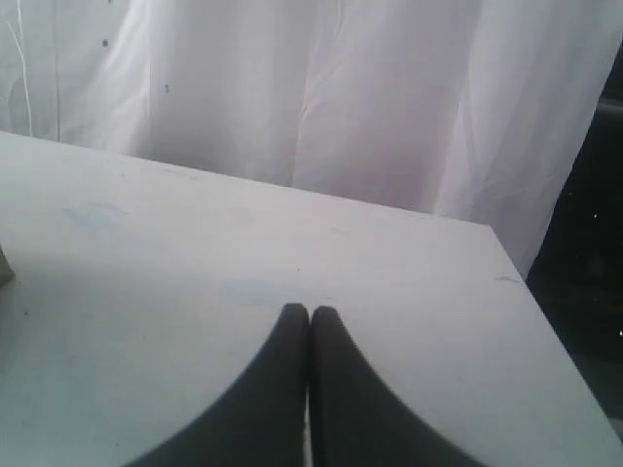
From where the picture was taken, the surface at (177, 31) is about 740 millimetres away.
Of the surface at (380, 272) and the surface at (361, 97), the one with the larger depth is the surface at (361, 97).
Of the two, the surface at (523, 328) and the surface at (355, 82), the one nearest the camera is the surface at (523, 328).
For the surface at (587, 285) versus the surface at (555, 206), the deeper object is the surface at (587, 285).
